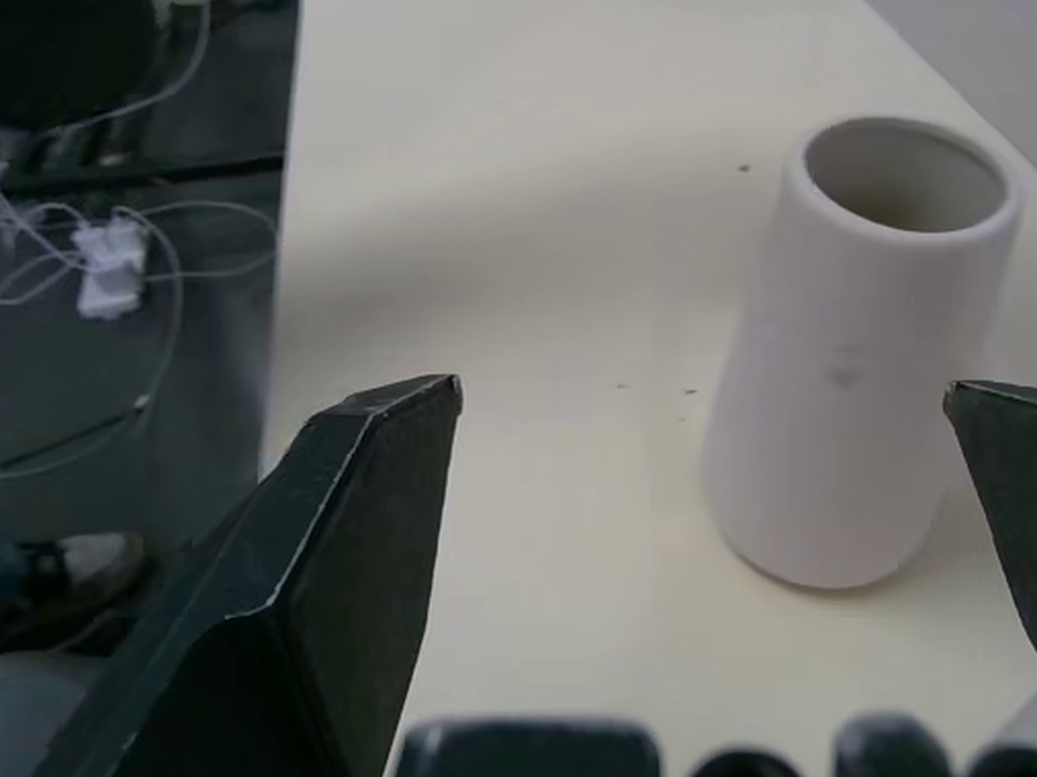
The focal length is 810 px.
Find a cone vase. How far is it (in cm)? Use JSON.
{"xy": [855, 352], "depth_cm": 20.3}
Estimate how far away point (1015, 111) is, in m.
0.488
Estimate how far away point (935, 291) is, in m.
0.191
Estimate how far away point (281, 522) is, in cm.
6.3
